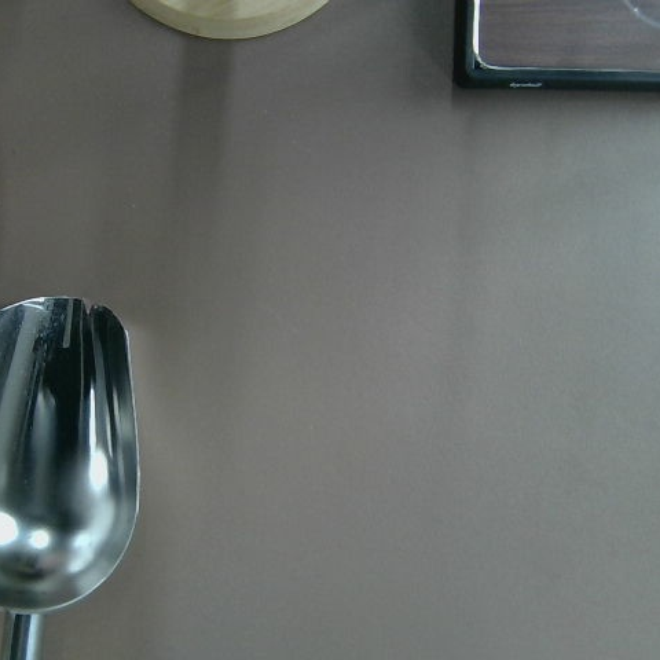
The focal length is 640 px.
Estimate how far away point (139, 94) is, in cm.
32.5
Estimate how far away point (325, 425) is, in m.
0.334
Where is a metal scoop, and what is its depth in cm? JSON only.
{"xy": [33, 491], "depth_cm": 30.7}
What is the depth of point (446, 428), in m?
0.335
